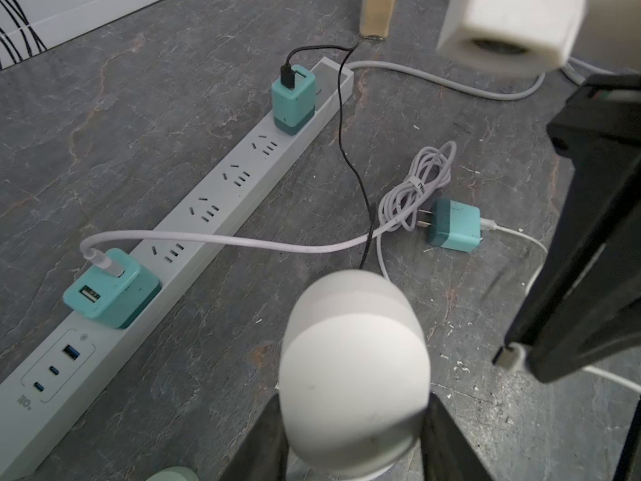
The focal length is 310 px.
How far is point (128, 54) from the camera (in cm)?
37.5
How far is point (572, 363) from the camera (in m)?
0.109
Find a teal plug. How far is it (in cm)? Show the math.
Position in the image: (108, 298)
Edges: (88, 269), (138, 314)
Span in the image = √((138 - 88)² + (314 - 269)²) = 67 px
Actual span ≈ 4.4 cm
Depth = focal length · actual span / span in the image = 310 · 4.4 / 67 = 20.4 cm
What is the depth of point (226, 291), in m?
0.271
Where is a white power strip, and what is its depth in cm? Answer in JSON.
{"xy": [20, 422], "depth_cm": 19.5}
